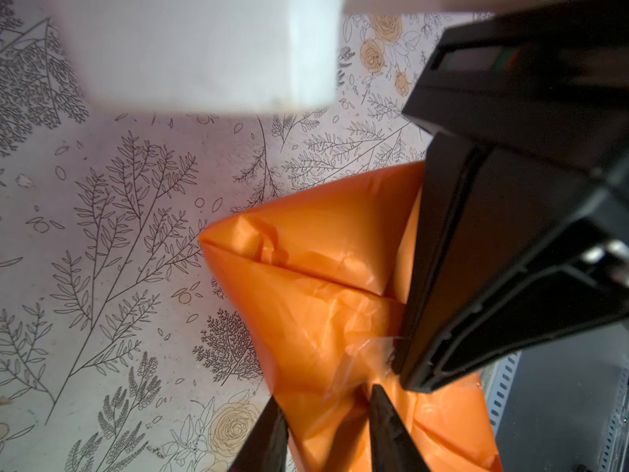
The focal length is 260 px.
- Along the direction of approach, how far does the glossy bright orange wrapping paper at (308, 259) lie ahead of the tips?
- around 0.006 metres
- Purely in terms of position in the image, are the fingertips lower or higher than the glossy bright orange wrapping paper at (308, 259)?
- lower
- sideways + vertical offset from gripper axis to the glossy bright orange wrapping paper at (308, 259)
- 0.007 metres to the left; 0.049 metres up
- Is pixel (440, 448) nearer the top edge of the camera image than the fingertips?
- no
